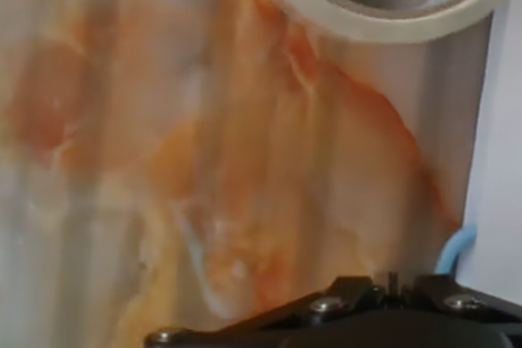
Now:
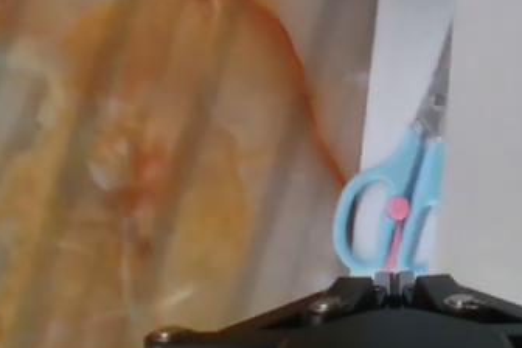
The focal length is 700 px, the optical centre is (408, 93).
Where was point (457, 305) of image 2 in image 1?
on the gripper
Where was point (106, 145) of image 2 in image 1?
[220, 271]
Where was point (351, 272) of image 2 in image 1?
out of view
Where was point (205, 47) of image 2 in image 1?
[306, 142]
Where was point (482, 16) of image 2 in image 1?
out of view
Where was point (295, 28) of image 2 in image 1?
[402, 101]
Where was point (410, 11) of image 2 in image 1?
out of view
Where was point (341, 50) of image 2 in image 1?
[456, 116]
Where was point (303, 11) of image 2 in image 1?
[407, 80]
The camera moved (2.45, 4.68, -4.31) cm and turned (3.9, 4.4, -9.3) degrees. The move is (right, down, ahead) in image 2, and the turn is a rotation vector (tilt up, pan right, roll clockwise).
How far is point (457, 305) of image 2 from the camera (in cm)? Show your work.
Match in image 1: it moves with the camera, so can't triangulate
Estimated depth ~ 13.4 cm
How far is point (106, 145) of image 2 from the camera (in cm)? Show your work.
Match in image 1: (220, 271)
Lens distortion: small
Without the rotation = (220, 271) rotated by (-3.9, -4.4, 9.3) degrees = (125, 289)
Shift in y = 289 - 145 = 144 px
Pixels from centre = 289 - 93 = 196 px
Depth = (focal length * move down - pixels from centre * move ahead) / shift = (700 * 4.68 - 196 * (-4.31)) / 144 = (3276 - (-844.76)) / 144 = 4120.76 / 144 = 28.6 cm
